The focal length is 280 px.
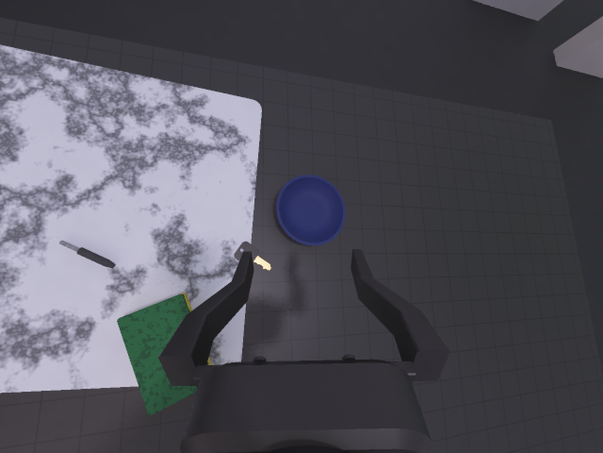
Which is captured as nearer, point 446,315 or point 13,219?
point 13,219

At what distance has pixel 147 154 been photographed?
29.8cm

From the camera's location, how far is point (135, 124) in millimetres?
300

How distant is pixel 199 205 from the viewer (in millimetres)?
304

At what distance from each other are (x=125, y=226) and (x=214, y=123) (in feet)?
0.488

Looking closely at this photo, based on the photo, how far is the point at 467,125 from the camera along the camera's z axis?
0.441 m

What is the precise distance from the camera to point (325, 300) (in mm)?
325

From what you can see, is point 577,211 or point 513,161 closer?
point 513,161

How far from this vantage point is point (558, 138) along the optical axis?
1522mm

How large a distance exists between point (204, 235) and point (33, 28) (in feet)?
0.912

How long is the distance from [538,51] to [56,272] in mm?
2350

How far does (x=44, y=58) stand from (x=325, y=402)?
40.7cm

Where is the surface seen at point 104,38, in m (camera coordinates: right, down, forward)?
(-0.219, -0.208, 0.308)

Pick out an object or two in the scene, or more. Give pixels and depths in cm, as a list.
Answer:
- plug (89,255): 26.1 cm
- key (255,254): 30.8 cm
- sponge (147,346): 24.3 cm
- bowl (310,209): 33.6 cm

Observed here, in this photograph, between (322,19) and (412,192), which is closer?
(412,192)

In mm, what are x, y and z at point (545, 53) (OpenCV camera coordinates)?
(1426, -1012, 1629)

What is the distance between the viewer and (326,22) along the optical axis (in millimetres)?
1220

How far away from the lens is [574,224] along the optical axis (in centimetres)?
143.3
